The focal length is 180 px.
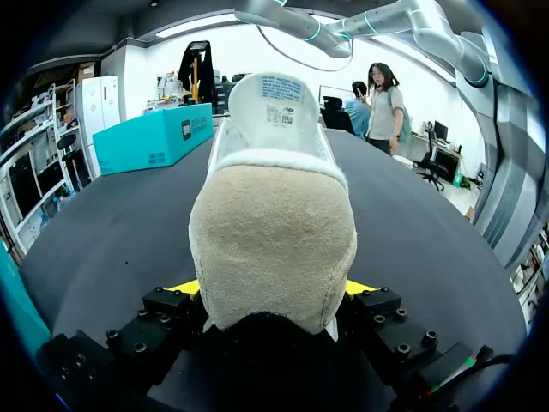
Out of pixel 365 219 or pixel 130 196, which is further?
pixel 130 196

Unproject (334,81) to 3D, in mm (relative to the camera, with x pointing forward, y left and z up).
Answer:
(2381, -1048, 2180)

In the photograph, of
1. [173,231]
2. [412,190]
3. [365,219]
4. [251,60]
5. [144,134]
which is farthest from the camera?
[251,60]

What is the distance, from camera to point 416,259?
0.152 m

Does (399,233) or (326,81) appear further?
(326,81)

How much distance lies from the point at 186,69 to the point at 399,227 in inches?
102.68

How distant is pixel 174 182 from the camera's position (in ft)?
0.985

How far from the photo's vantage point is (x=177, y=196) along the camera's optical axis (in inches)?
10.16

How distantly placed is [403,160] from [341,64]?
1.950 metres

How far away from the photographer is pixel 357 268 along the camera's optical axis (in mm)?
151

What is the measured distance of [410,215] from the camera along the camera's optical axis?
22.3cm

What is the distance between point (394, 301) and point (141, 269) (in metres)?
0.203

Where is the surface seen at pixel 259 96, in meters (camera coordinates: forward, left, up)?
(0.104, 0.009, 0.076)

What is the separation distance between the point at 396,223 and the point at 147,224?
33.7 centimetres

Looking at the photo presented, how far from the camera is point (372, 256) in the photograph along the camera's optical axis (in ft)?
0.534

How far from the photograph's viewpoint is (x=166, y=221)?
20.6 centimetres

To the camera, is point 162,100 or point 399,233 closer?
point 399,233

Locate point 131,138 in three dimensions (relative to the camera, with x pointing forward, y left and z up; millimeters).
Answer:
(323, 352, 179)

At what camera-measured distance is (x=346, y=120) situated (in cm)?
170.2

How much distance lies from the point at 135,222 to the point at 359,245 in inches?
11.27

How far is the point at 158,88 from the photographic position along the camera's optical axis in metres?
2.292

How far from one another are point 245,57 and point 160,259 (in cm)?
316.5

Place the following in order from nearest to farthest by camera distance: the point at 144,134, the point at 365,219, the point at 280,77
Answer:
the point at 280,77
the point at 365,219
the point at 144,134
